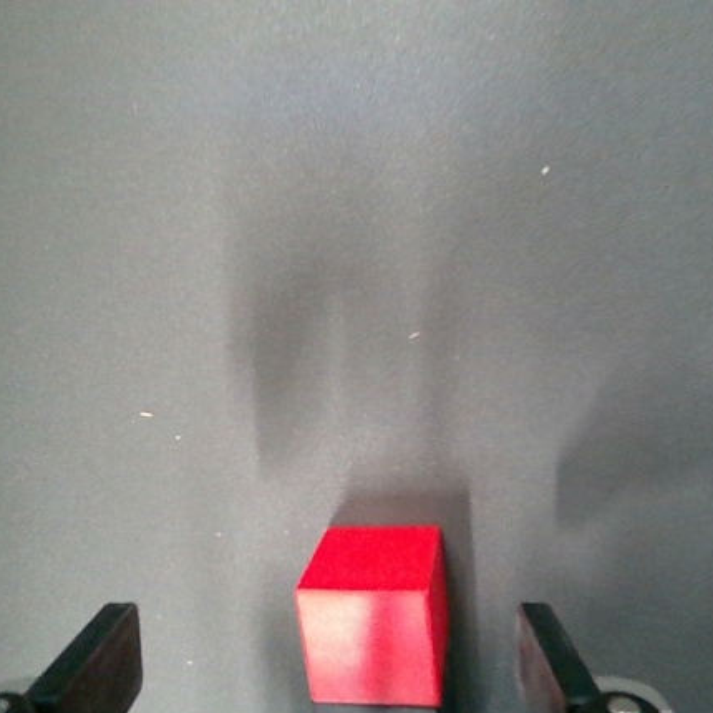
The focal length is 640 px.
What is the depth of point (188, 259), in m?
0.185
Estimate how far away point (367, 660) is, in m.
0.167
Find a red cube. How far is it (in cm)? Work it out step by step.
Location: (373, 609)
Opposite edges: (371, 528), (371, 703)
Size in the image = 703 - 528 = 175 px
Real size ~ 4.7 cm
Distance = focal length * real size / size in the image = 640 * 4.7 / 175 = 17.2 cm
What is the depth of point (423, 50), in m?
0.159
